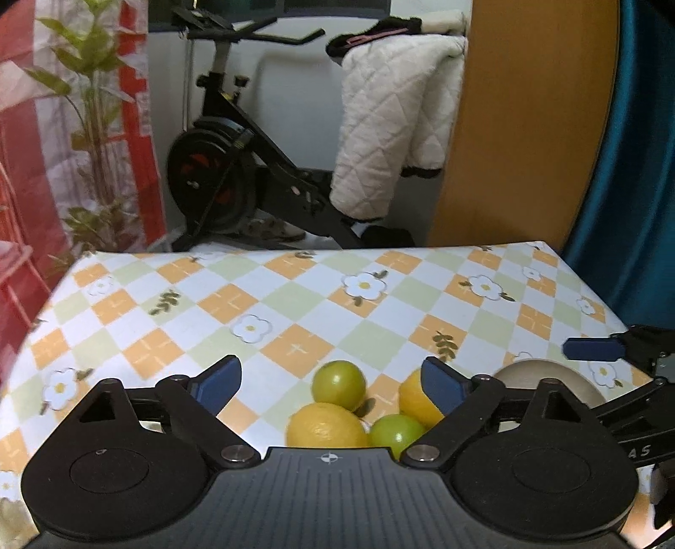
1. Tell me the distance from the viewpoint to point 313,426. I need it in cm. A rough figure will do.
About 20 centimetres from the camera.
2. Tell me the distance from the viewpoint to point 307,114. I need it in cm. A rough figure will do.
About 115 centimetres from the camera.
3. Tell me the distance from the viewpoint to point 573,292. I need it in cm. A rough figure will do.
About 42 centimetres from the camera.
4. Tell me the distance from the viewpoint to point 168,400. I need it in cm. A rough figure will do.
About 8 centimetres from the camera.
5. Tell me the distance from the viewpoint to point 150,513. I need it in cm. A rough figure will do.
About 4 centimetres from the camera.
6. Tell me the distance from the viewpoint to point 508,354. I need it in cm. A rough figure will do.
About 32 centimetres from the camera.
